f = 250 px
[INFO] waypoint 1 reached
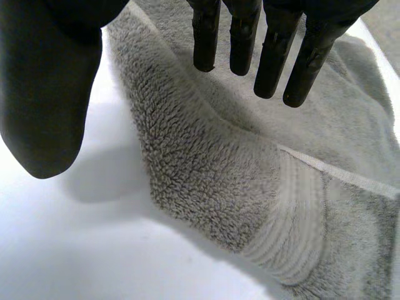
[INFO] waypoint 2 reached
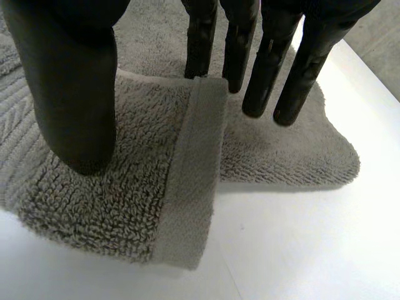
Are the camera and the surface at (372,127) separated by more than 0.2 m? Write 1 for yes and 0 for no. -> 1
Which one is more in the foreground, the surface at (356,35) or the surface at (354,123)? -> The surface at (354,123), it seems.
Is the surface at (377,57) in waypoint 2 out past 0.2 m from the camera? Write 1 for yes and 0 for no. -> 1
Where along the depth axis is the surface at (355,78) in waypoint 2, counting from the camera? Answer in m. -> Looks like 0.481 m.
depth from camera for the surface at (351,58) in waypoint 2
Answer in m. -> 0.520 m from the camera.
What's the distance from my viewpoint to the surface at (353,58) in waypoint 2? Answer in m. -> It's about 0.521 m away.
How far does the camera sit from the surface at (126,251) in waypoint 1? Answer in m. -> 0.281 m from the camera.
